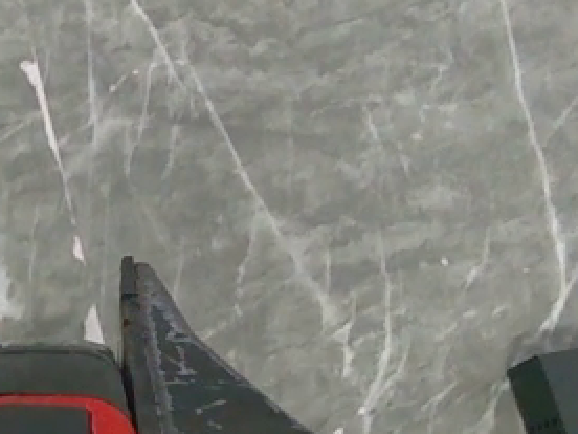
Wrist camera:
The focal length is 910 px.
Query: How far does the camera sit from the spot at column 338, row 370 in metres?
Result: 0.362 m
Query: The spot at column 403, row 135 is how far from the camera in metres?
Result: 0.413 m
Query: For the log: distance between the spot at column 357, row 340 and the spot at column 338, row 370 in metres?
Result: 0.015 m
Query: The spot at column 396, row 145 — depth in metres?
Result: 0.410 m
Query: Depth of the spot at column 392, row 107 from the viewer in metres?
Result: 0.417 m
Query: Say the depth of the spot at column 384, row 227. (in metres)
Result: 0.392 m
Query: If I'm looking through this camera, how far away is the spot at column 357, row 340 in metres?
Result: 0.369 m
